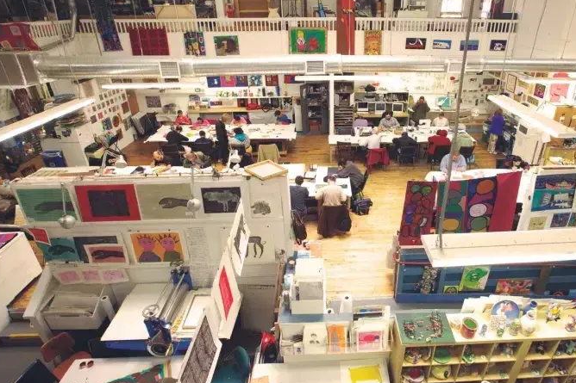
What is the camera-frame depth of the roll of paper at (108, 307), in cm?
470.1
